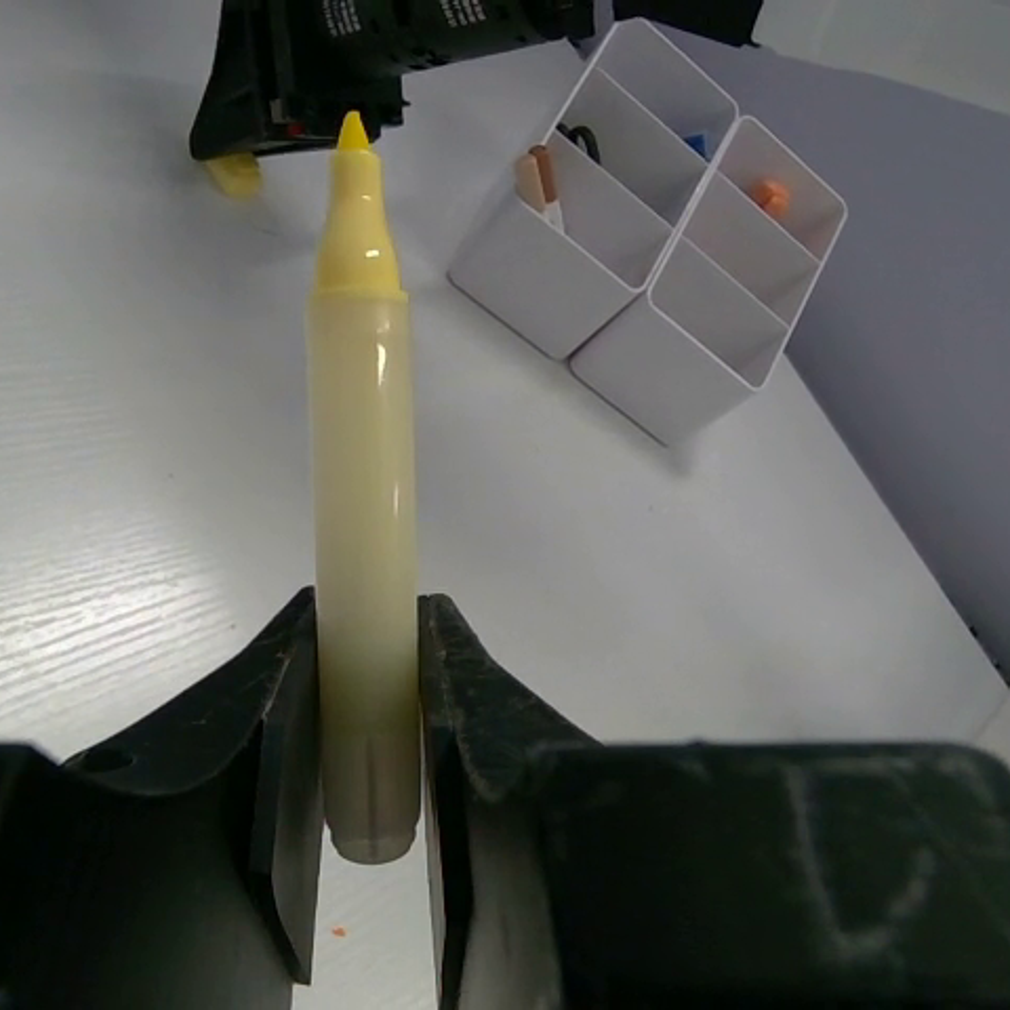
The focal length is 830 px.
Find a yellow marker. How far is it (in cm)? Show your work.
Position in the image: (356, 304)
Opposite edges: (314, 488), (413, 485)
Span in the image = sqrt((413 - 314)^2 + (488 - 485)^2) = 99 px
Actual span: about 1.4 cm
Distance from the camera = focal length * actual span / span in the image = 830 * 1.4 / 99 = 11.7 cm
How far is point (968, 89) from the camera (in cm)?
25.0
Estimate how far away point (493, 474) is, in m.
0.432
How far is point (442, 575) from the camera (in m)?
0.381
